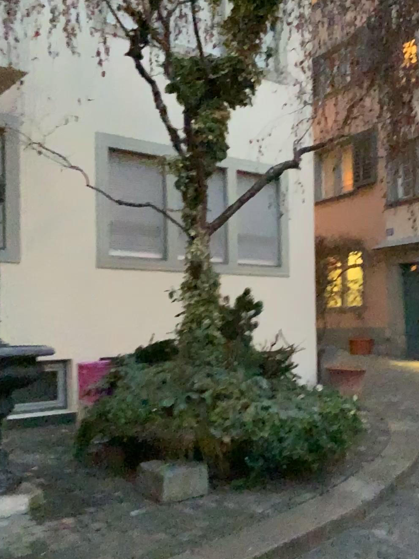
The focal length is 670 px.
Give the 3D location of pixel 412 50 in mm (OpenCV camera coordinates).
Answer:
(1261, -1416, 4197)

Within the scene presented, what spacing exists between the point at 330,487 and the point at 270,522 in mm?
895

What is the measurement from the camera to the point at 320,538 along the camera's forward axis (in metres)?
3.96

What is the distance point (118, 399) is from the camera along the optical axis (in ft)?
16.1

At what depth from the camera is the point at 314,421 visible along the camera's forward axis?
4.82 metres

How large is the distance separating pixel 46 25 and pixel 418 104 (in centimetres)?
232

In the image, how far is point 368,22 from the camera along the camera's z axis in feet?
13.4

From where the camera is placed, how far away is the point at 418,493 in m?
4.60

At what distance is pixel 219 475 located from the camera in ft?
15.6

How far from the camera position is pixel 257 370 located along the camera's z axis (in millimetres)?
4948

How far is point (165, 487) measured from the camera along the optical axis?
4.31m

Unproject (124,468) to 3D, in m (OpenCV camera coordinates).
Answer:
(-0.62, 1.38, 4.89)

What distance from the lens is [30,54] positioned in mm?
4181

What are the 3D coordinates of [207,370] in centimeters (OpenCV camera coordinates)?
(-2, 66, 485)
